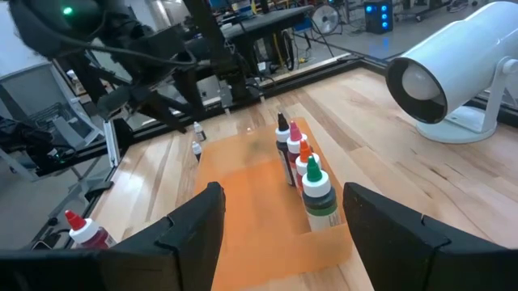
**Question:** Someone facing the camera is told to glance toward the bottle at pixel <89, 234>. With 12 o'clock straight ahead, should they glance nearer 9 o'clock or 3 o'clock?
**Answer:** 3 o'clock

**Question:** Which image half, left or right, should the arm drop a lid in so it is on the other side from the bottle at pixel <89, 234>?
**Answer:** right

